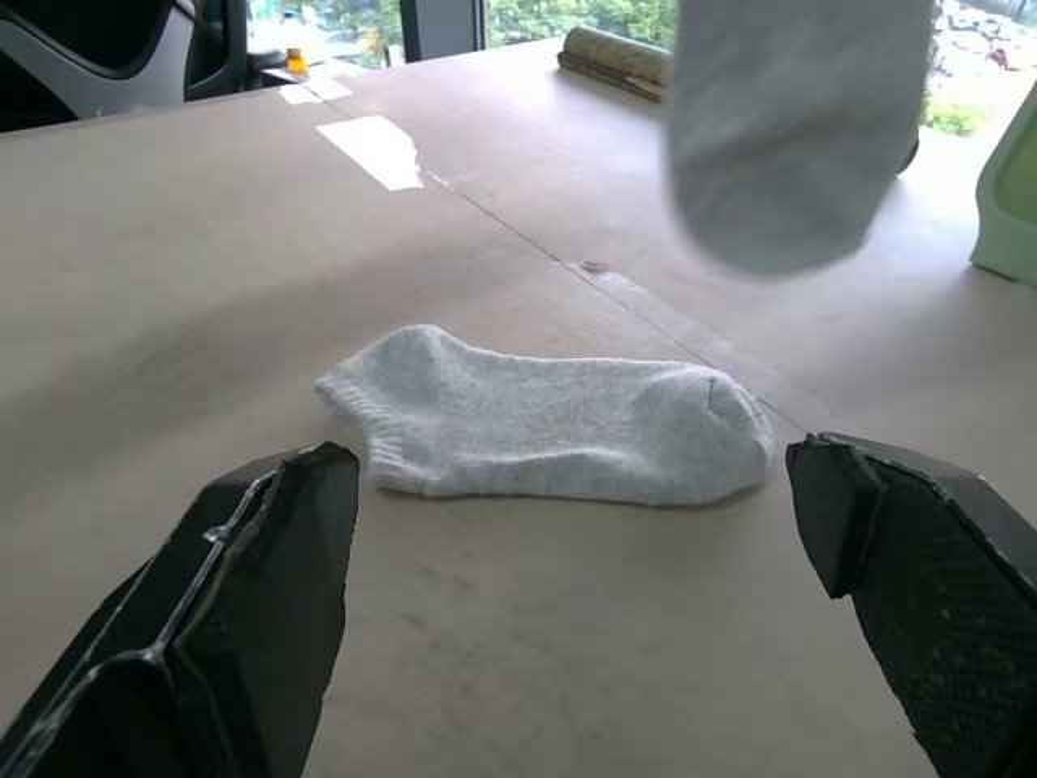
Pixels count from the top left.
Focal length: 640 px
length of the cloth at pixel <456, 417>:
0.176 m
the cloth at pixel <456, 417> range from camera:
0.251 m
